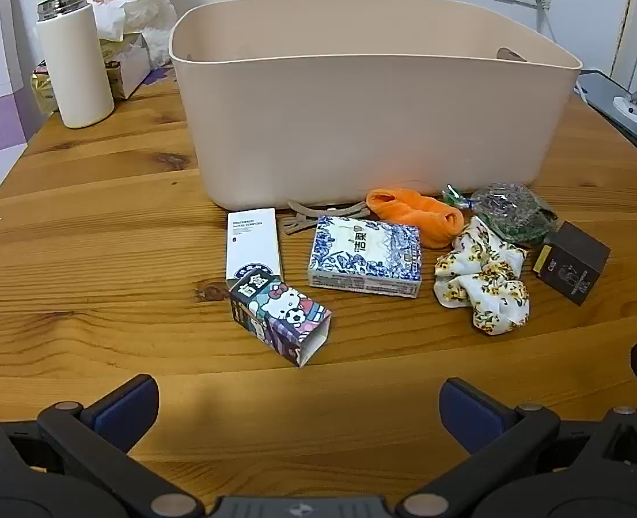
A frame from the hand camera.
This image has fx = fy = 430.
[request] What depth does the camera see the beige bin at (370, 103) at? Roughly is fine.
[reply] Roughly 24 centimeters
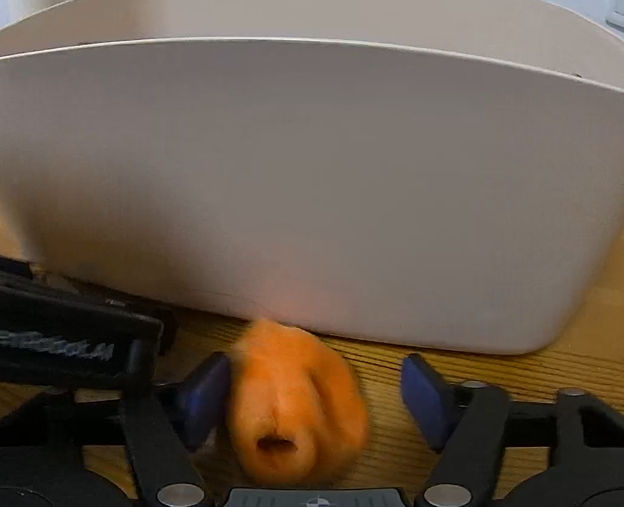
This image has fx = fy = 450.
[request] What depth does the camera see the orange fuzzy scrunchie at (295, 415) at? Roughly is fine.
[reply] Roughly 11 centimeters
